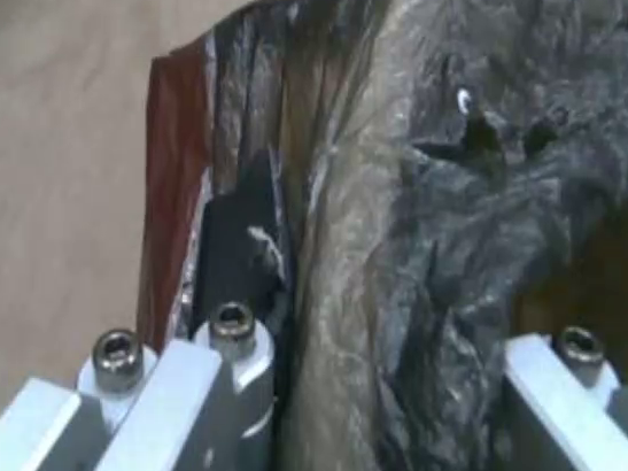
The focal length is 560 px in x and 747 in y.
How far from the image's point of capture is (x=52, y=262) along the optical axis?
1.306 ft

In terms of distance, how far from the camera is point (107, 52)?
1.605 ft

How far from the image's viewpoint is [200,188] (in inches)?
5.74

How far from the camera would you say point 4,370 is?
359mm

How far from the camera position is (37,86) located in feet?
1.480

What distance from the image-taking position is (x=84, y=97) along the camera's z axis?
463mm

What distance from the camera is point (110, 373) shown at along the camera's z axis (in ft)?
0.314

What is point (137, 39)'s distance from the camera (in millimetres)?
505

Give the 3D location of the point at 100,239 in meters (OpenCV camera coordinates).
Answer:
(-0.166, 0.003, 0.418)

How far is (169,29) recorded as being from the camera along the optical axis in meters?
0.522

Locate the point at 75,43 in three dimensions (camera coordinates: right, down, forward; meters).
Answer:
(-0.217, -0.131, 0.480)

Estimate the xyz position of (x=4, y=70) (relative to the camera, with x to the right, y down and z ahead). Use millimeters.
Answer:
(-266, -106, 445)
